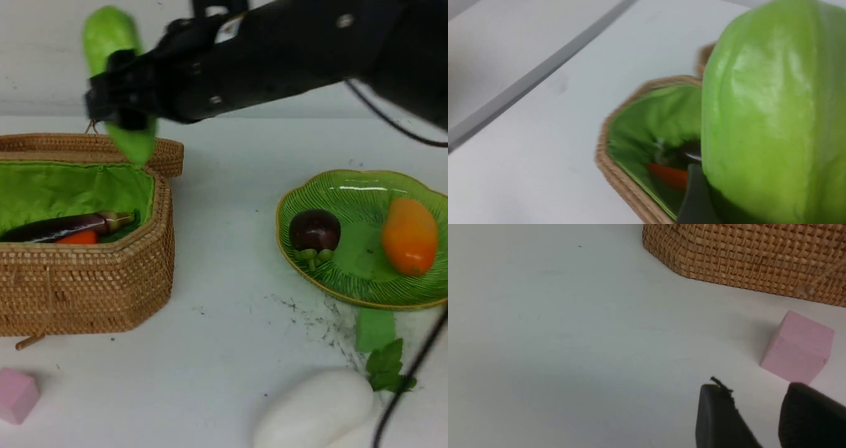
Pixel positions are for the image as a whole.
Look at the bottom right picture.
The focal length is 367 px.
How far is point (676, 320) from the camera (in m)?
0.299
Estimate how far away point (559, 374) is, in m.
0.244
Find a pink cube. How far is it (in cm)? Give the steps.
Location: (799, 347)
Edges: (785, 379), (813, 321)
Apparent span = sqrt((813 - 785)^2 + (379 - 321)^2) = 64 px
Physical span ≈ 4.7 cm
Depth = focal length * physical span / apparent span = 367 * 4.7 / 64 = 27.0 cm
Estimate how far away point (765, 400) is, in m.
0.255
